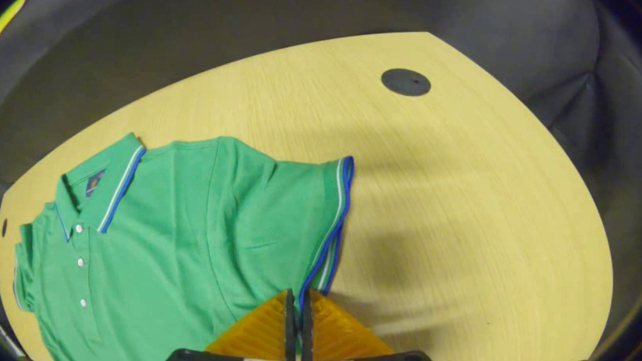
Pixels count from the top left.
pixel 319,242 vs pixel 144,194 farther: Pixel 144,194.
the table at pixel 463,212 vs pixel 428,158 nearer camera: The table at pixel 463,212.
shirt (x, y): 169,228
